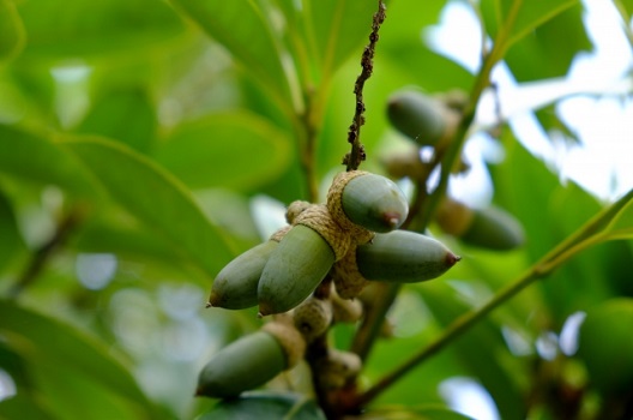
distance from camera to the unripe acorn located at 404,257? In cm, please. Just the number.
25.4
how far apart the green leaf located at 154,199 and the green acorn located at 251,361
In cm, please. Just the number.
6.3
Estimate the camera's range to the cluster of acorn located at 303,267. In cm, please. Just the number.
24.7
